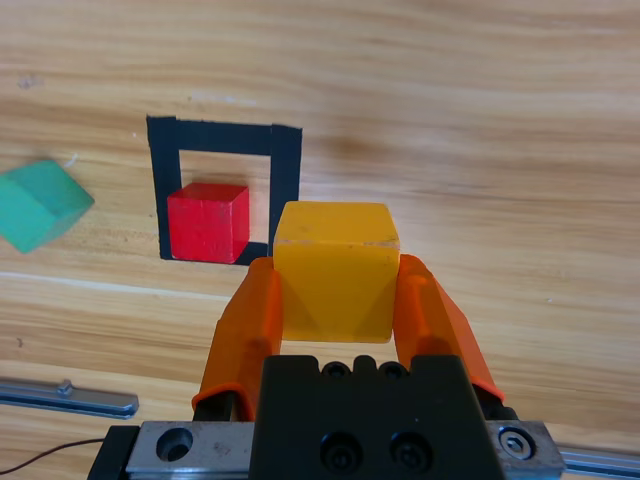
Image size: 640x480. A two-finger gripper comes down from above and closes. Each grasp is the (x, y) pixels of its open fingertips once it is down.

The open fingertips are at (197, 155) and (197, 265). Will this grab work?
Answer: Yes

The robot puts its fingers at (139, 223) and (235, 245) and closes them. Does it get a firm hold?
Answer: No

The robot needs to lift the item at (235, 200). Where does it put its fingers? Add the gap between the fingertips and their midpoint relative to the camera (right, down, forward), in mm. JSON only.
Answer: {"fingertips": [[193, 163], [238, 263]], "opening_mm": 74, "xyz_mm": [-70, -22, 264]}

